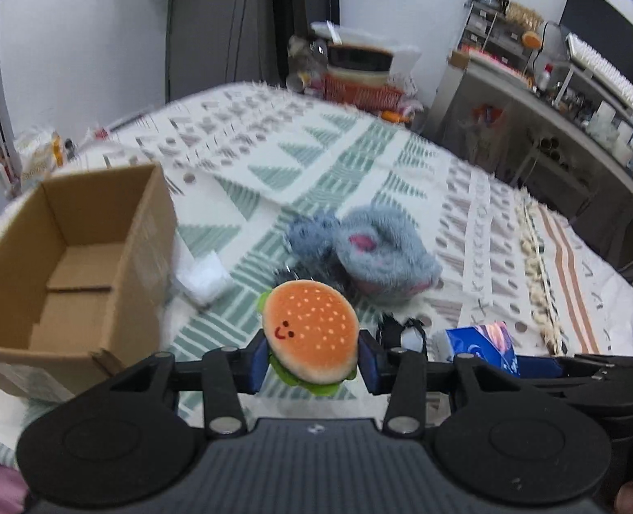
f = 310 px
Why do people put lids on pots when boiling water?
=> To trap heat so it boils faster.
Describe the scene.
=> A black gripper is in front of a bed with a patterned white and green cover, and a smiling burger toy sits between its jaws. A cardboard box, a fuzzy blue-grey item, a crumpled white wad and a blue packet are also on the bed. A cluttered desk and a red basket are in the background.
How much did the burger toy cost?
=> The photo can't tell me that.
Estimate how far from the lens the open cardboard box located at (85,253) is. Tell me briefly.
=> The depth is 271 mm.
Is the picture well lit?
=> Yes, the light is soft and fairly even, and most things are clear enough to make out.
